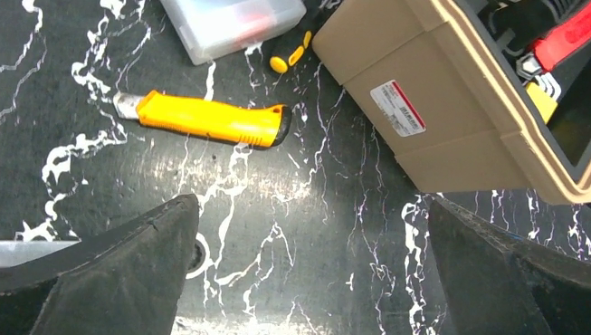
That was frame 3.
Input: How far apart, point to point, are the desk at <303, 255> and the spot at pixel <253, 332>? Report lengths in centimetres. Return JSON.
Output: {"answer_cm": 7.6}
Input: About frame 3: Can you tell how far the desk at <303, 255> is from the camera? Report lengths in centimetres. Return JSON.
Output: {"answer_cm": 35.9}
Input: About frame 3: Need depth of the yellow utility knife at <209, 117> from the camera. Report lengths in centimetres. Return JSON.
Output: {"answer_cm": 32.5}
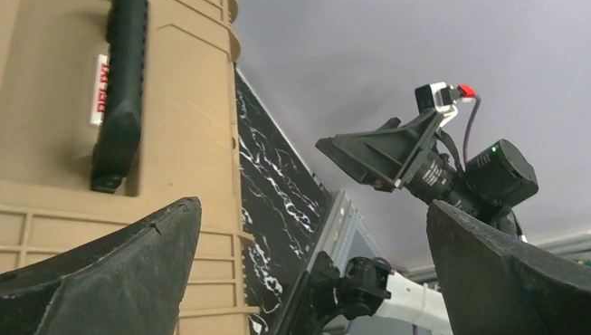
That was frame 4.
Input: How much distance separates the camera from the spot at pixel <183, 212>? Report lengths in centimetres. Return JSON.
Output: {"answer_cm": 13.4}
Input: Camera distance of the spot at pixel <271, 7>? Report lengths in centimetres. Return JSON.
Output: {"answer_cm": 73.5}
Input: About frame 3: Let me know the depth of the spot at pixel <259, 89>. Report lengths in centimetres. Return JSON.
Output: {"answer_cm": 36.5}
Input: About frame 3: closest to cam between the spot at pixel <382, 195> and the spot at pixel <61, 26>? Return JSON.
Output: {"answer": "spot at pixel <61, 26>"}
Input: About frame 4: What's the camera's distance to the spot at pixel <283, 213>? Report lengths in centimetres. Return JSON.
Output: {"answer_cm": 73.6}
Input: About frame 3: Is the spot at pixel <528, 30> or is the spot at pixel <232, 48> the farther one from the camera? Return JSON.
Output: {"answer": "spot at pixel <232, 48>"}
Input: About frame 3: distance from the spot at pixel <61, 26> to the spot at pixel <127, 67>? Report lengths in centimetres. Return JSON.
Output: {"answer_cm": 5.5}
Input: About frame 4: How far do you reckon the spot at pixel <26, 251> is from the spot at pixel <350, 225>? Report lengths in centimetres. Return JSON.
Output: {"answer_cm": 76.3}
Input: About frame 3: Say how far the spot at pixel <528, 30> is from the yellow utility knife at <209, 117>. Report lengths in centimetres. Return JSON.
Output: {"answer_cm": 25.9}
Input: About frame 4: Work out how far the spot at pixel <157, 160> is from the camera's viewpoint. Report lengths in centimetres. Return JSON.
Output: {"answer_cm": 28.8}
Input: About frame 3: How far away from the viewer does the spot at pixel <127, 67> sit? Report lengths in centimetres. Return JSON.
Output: {"answer_cm": 32.4}
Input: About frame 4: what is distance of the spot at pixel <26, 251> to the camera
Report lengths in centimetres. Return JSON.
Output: {"answer_cm": 20.5}
